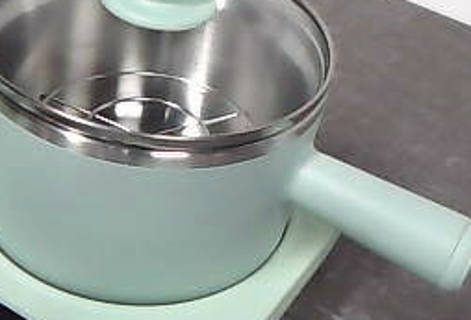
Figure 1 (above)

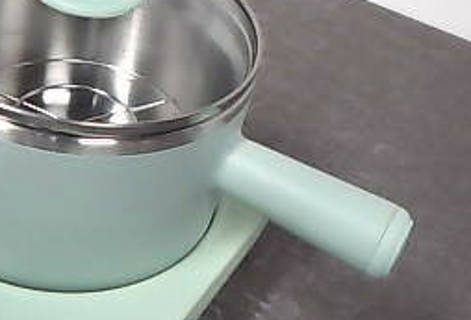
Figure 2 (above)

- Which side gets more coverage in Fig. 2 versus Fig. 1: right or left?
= right
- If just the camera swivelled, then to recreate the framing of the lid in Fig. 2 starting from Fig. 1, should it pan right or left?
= right
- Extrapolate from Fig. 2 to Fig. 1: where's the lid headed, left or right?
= right
